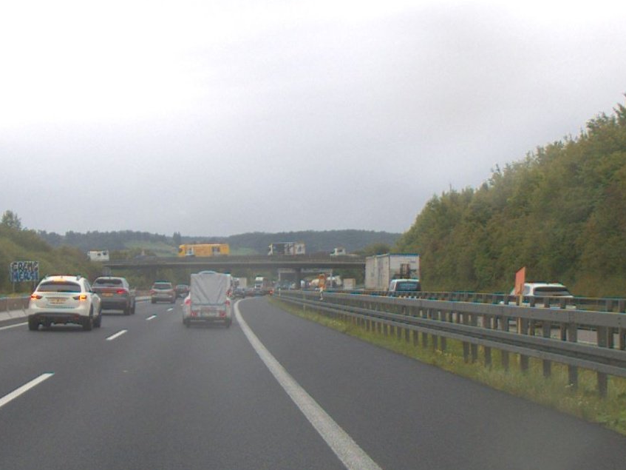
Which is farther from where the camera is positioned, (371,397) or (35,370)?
(35,370)

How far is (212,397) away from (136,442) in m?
4.62

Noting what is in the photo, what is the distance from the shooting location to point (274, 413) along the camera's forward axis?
1431 centimetres

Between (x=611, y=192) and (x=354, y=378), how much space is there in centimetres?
4971

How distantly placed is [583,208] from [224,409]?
6328 centimetres

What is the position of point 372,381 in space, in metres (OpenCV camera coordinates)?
(0.93, 2.23, 19.07)

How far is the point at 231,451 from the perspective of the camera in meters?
10.9

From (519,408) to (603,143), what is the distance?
2478 inches

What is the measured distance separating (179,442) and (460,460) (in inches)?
107

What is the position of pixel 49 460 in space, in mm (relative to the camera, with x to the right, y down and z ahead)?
(-2297, 1868, 10215)

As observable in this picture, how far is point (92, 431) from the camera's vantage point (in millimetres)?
12167

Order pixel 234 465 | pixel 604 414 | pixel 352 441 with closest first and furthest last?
pixel 234 465, pixel 352 441, pixel 604 414

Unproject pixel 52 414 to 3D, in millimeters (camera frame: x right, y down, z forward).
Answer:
(-3078, 2009, 13845)

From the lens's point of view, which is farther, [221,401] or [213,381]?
[213,381]

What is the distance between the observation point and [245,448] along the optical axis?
36.7ft

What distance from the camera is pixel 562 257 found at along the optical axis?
76.0m

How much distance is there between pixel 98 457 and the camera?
1050cm

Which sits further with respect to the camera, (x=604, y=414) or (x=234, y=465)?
(x=604, y=414)

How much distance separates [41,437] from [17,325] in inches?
1132

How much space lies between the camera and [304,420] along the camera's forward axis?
13.5 metres

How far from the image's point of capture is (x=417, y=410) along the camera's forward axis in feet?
48.9

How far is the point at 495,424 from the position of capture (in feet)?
44.2

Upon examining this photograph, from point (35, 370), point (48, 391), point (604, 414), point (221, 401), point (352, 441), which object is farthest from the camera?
point (35, 370)
